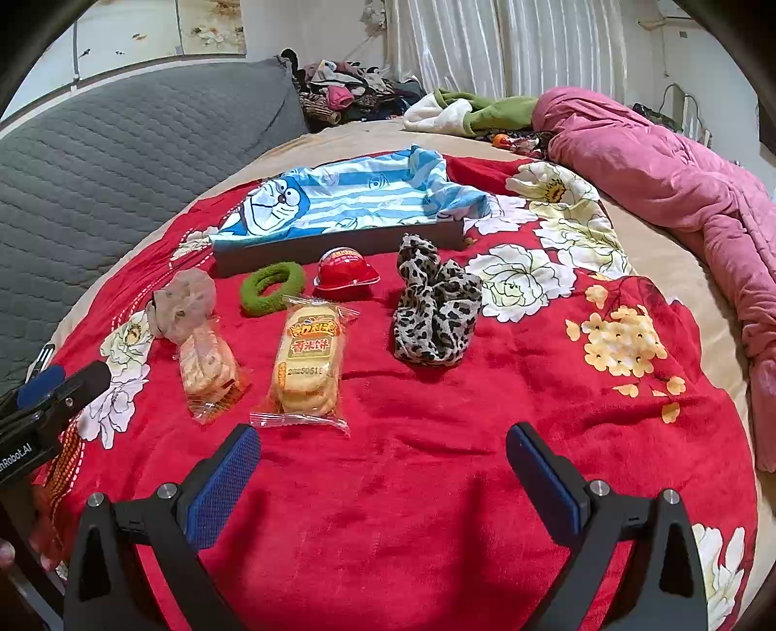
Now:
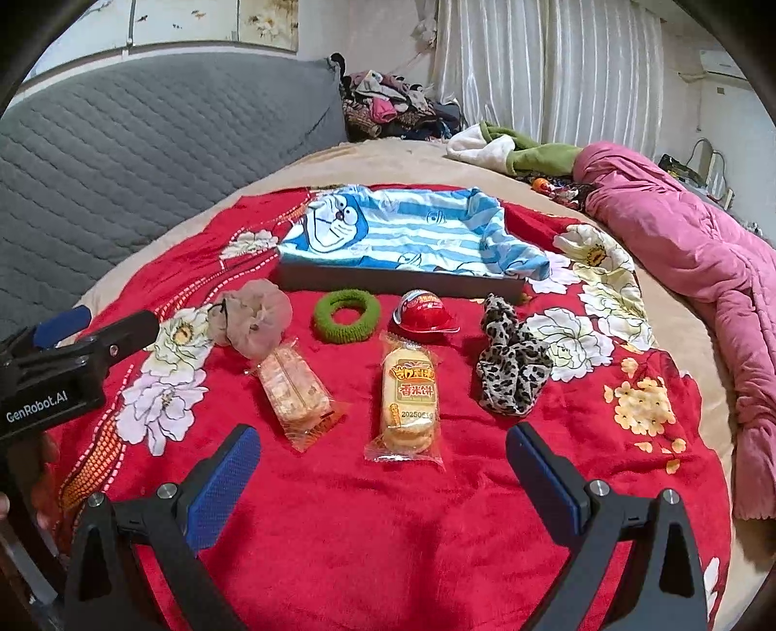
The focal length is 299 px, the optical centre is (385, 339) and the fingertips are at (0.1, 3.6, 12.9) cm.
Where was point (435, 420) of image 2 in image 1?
[332, 377]
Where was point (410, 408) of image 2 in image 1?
[299, 365]
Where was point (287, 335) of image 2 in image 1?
[212, 316]
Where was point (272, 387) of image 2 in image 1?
[184, 365]
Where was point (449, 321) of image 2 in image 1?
[369, 273]
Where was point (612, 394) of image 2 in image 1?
[578, 330]
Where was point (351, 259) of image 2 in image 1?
[278, 234]
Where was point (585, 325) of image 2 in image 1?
[538, 257]
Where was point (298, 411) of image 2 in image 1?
[199, 383]
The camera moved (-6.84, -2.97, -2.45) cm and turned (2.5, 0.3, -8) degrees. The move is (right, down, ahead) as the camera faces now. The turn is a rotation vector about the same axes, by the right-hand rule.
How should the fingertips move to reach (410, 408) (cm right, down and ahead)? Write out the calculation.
Match in image 1: (299, 365)
Lens distortion: small
Corrected for the turn = (299, 365) rotated by (-2.5, -0.3, 8) degrees = (293, 366)
Parallax in x = 293 - 410 = -117 px
Pixels from centre = 293 - 385 = -92 px
Depth = (focal length * move right - pixels from centre * move ahead) / parallax = (299 * (-6.84) - (-92) * (-2.45)) / (-117) = (-2045.16 - 225.4) / (-117) = -2270.56 / (-117) = 19.4 cm
Right of the camera = (x - centre x) * depth / focal length = (410 - 385) * 19.4 / 299 = 1.6 cm
Down from the camera = (y - centre y) * depth / focal length = (408 - 339) * 19.4 / 299 = 4.5 cm
Offset = (right, down, depth) - fingertips = (1.6, 4.5, 19.4) - (0.1, 3.6, 12.9) = (1.5, 0.9, 6.5) cm
Between the fingers? no
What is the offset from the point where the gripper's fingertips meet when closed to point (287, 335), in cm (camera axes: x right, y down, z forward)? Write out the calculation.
Match in image 1: (212, 316)
Lens distortion: too large to triangulate
Estimated depth ≈ 29.7 cm
Right of the camera ≈ -10.1 cm
Down from the camera ≈ -0.4 cm
Offset = (right, down, depth) - fingertips = (-10.1, -0.4, 29.7) - (0.1, 3.6, 12.9) = (-10.2, -4.0, 16.8) cm
Between the fingers? no
